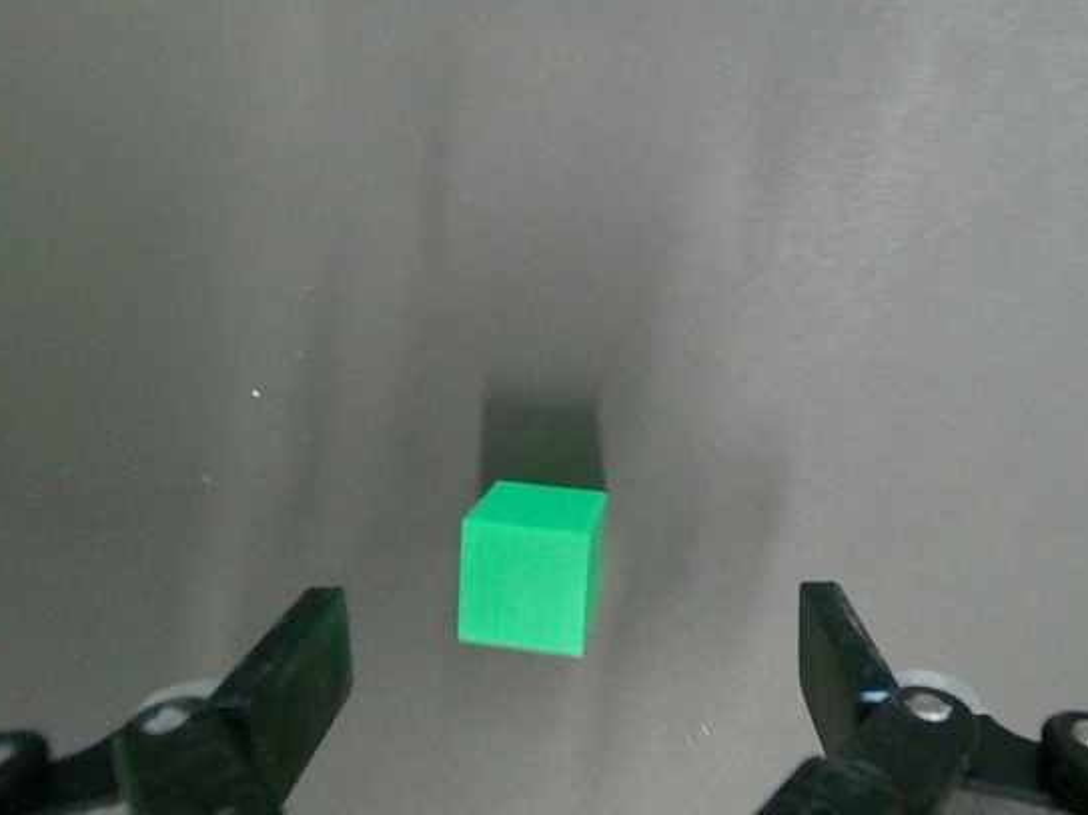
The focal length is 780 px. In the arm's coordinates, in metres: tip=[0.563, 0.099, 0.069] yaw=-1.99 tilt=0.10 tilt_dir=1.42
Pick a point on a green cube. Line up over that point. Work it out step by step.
Green cube: pixel (531, 535)
Going straight down, the gripper lands at: (603, 556)
Error right in the image ≈ -0.016 m
Error up in the image ≈ 0.011 m
Image right, in the arm's axes = (cos(yaw), sin(yaw)) = (cos(-1.99), sin(-1.99)) = (-0.407, -0.913)
Image up, in the arm's axes = (-sin(yaw), cos(yaw)) = (0.913, -0.407)
Move = error right × image right + error up × image up = -0.016 × (-0.407, -0.913) + 0.011 × (0.913, -0.407) = (0.017, 0.010) m
New position = tip + move = (0.563, 0.099) + (0.017, 0.010) = (0.580, 0.109) m
Distance to move = √(0.017² + 0.010²) = 0.01972 m
Already lined up (within 0.02 m)? 0.01972 < 0.02, so yes
